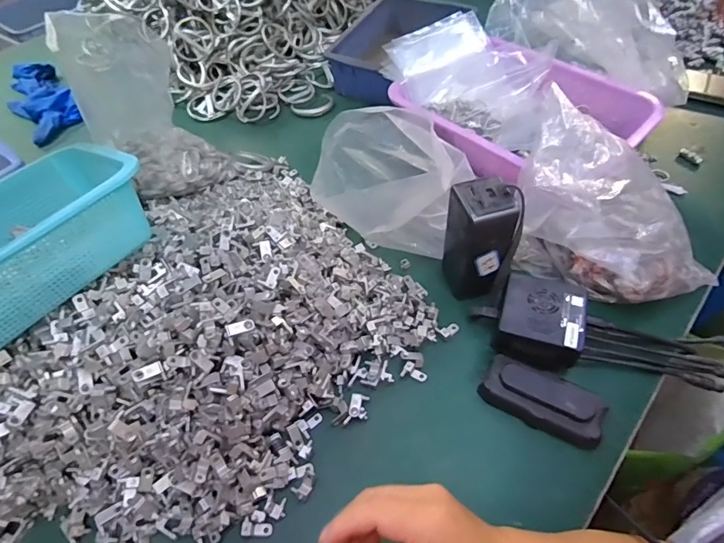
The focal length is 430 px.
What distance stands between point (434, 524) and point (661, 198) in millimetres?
393

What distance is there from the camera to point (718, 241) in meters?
0.502

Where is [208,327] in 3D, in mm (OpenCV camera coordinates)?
(-132, 48, 372)

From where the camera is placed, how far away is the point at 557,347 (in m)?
0.388

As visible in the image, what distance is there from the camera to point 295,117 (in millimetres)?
711

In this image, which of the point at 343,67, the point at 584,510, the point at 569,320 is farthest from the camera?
the point at 343,67

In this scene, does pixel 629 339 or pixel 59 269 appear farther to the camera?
pixel 629 339

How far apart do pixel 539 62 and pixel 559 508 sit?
53.7 centimetres

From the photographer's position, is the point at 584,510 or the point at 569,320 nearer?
the point at 584,510

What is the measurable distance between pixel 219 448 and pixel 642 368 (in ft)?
1.310

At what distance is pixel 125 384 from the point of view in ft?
1.200

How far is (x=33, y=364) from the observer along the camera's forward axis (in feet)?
1.165

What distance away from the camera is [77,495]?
359 mm

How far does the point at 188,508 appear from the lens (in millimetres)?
365

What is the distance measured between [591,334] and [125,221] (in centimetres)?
45.9

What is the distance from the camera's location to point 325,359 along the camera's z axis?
409 millimetres

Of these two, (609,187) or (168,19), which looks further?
(168,19)

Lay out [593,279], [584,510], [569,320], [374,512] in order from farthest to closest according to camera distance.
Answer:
1. [593,279]
2. [569,320]
3. [584,510]
4. [374,512]

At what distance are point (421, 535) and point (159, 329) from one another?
0.260m

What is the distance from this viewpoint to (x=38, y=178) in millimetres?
460

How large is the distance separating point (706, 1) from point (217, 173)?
0.850m

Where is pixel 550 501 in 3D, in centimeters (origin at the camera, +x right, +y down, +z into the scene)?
(15.8, 19.2, 35.6)

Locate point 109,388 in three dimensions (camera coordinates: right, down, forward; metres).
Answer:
(-0.207, 0.096, 0.356)
